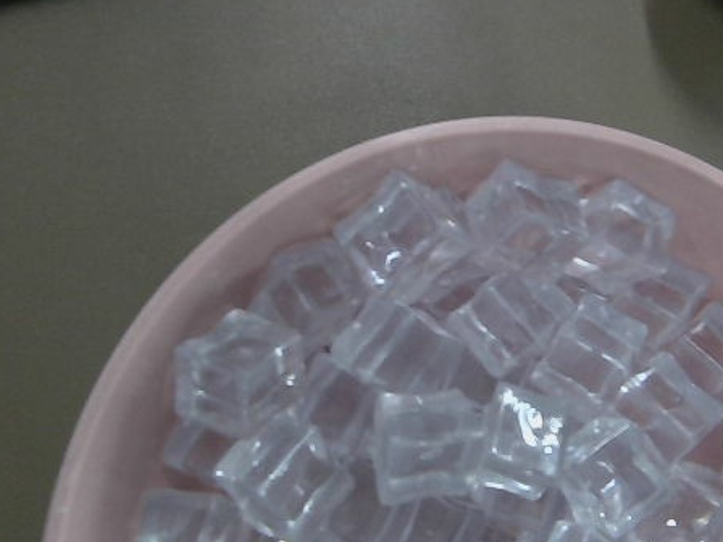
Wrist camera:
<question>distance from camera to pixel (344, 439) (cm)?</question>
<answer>~18.6 centimeters</answer>
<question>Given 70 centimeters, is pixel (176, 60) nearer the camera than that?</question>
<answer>Yep</answer>
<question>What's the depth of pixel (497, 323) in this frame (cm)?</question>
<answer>~19.1 centimeters</answer>
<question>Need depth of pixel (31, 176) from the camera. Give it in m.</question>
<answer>~0.254 meters</answer>
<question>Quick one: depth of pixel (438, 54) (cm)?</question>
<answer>~27.5 centimeters</answer>
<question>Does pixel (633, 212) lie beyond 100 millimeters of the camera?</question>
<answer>Yep</answer>
